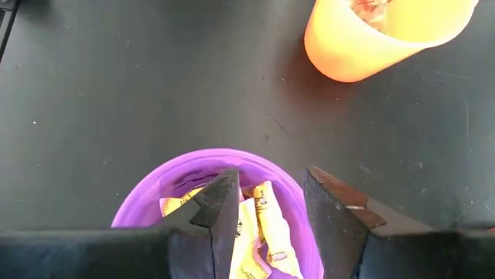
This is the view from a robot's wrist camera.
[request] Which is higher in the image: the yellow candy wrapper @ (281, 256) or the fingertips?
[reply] the fingertips
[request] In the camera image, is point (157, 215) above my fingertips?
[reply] no
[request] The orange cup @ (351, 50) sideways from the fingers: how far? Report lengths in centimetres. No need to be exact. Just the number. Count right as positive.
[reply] +10
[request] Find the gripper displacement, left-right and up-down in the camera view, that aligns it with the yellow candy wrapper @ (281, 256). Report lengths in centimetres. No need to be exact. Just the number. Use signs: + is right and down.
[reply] (+2, +10)
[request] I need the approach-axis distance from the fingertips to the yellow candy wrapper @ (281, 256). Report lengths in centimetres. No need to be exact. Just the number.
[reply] 5
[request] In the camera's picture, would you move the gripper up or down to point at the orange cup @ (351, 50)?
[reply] up
